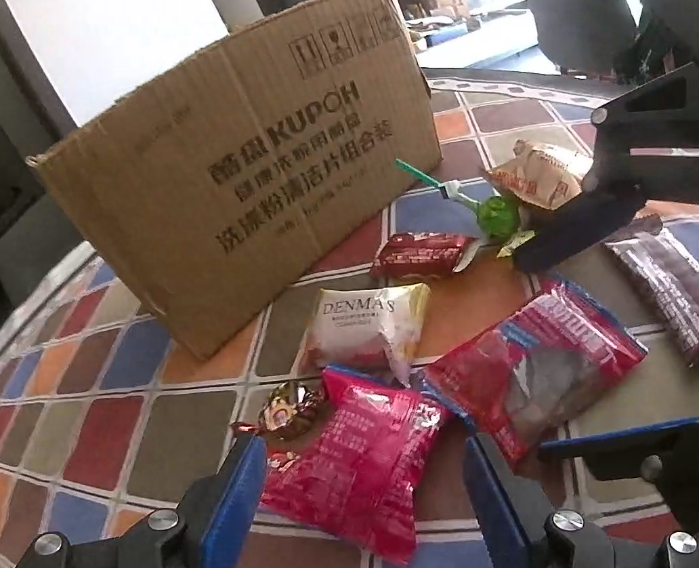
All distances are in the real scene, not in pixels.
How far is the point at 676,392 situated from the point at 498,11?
3.455 m

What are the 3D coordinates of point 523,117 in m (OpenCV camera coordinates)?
(0.153, -0.153, 0.330)

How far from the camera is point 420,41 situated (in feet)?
6.798

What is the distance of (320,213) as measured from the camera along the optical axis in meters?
0.253

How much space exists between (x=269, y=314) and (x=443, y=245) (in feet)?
0.365

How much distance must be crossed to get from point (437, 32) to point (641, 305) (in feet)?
8.187

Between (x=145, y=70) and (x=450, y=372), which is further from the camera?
(x=145, y=70)

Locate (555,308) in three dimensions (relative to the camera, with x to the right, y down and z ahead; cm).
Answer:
(8.5, 0.9, 15.8)

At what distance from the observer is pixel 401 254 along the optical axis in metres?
0.217

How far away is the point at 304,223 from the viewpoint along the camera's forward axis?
0.812ft

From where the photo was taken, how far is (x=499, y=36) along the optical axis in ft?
7.851

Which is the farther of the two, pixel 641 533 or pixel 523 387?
pixel 523 387

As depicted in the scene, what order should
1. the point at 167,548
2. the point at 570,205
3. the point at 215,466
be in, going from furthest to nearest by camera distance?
the point at 215,466 → the point at 570,205 → the point at 167,548

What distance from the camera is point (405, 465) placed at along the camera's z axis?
0.416 ft

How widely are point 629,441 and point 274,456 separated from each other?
133 mm

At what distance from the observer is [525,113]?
33.5 centimetres

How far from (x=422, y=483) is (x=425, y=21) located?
104.98 inches

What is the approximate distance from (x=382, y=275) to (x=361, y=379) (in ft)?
0.259

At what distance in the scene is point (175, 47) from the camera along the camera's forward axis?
1164 mm

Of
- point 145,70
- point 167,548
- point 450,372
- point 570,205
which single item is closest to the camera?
point 167,548

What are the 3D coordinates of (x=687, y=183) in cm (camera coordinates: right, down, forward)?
(9.7, -3.3, 8.9)

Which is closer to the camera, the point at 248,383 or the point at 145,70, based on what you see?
the point at 248,383

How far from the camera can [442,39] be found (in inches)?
84.90
